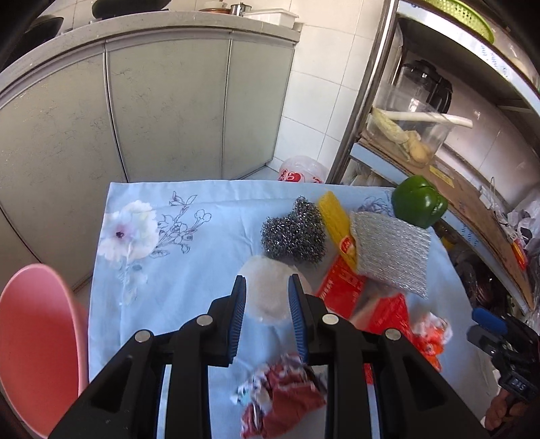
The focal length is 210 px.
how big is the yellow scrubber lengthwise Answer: 0.070m
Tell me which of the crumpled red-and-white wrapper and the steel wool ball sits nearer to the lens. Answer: The crumpled red-and-white wrapper
